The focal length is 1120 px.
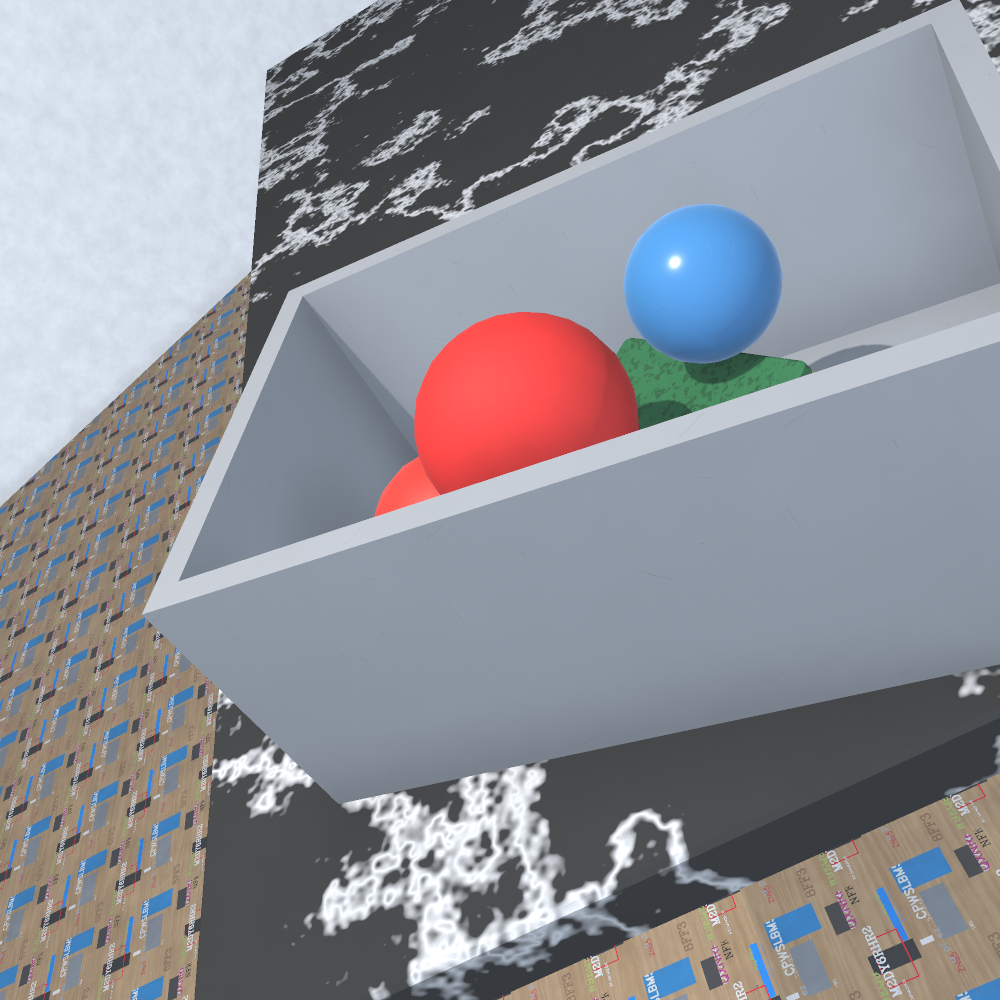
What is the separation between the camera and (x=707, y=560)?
329 millimetres

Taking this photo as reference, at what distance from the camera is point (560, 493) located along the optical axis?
31.8 centimetres

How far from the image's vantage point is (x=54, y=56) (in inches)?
131.07

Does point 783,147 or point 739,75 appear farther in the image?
point 739,75

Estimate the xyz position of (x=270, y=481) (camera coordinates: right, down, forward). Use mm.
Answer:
(-91, -7, 444)

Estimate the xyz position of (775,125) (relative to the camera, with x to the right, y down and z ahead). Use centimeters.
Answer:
(10.6, -14.4, 43.1)

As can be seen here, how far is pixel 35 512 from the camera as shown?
327.9 centimetres

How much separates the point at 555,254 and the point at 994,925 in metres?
1.045

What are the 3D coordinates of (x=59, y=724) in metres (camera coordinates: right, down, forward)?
(-0.941, 0.480, 2.397)

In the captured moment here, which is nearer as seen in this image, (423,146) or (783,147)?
(783,147)

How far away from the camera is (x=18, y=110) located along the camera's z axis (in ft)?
10.794

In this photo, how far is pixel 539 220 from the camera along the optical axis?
47.0cm

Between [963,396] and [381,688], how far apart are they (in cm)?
21.1

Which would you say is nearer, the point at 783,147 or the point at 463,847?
the point at 463,847

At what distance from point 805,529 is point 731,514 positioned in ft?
0.071

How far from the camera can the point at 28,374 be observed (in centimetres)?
343.4

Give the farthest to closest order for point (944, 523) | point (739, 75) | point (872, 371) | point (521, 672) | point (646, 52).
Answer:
point (646, 52) → point (739, 75) → point (521, 672) → point (944, 523) → point (872, 371)

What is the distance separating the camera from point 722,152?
44.1 cm

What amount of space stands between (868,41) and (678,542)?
0.218 m

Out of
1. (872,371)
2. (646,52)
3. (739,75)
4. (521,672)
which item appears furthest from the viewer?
(646,52)

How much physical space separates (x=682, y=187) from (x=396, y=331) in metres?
0.145

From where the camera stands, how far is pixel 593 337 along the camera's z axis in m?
0.381

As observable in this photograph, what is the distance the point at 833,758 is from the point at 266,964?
214 millimetres
